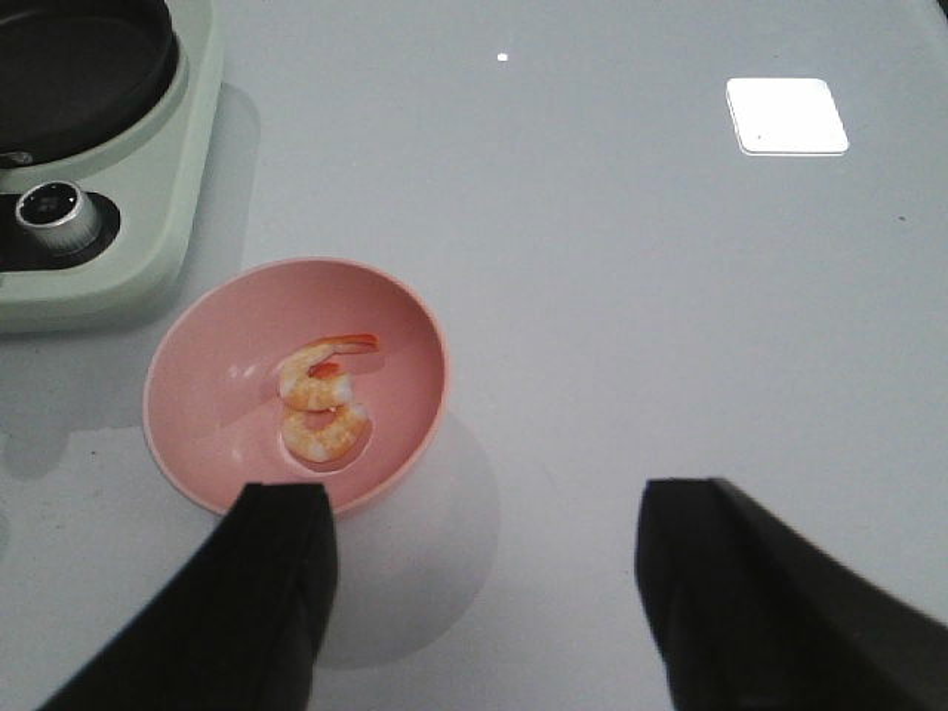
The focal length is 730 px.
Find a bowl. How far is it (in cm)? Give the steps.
Pixel: (212, 408)
Edges: (143, 387), (446, 383)
Size in pixels = sqrt((446 - 143)**2 + (387 - 383)**2) = 303 px
True size ~ 13.2 cm
Depth = focal length * true size / size in pixels = 730 * 13.2 / 303 = 31.8 cm
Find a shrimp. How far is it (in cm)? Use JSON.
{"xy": [311, 384], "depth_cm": 36.1}
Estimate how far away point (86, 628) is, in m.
0.33
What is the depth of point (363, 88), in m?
0.52
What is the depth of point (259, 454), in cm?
35.4
